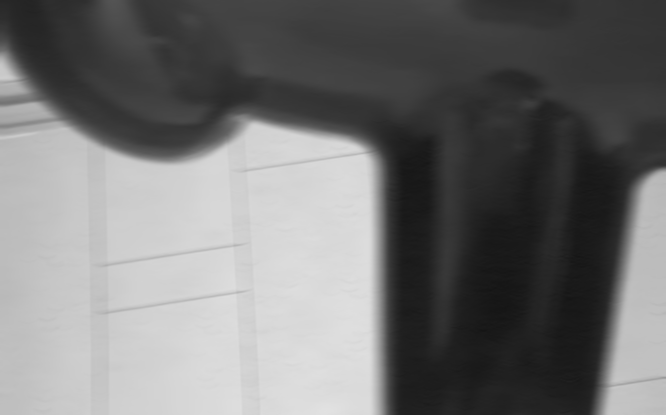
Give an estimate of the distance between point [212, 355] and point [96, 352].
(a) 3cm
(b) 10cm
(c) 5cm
b
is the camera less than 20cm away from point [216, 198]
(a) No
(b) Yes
a
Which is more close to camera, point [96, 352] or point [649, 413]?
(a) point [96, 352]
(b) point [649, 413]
b
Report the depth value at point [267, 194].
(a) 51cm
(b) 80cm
a
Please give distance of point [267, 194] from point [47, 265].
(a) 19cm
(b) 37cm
a
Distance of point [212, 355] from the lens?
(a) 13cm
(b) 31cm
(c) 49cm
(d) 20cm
c
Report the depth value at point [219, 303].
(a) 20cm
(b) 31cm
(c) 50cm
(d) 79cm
c
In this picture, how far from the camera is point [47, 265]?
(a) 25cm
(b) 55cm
b
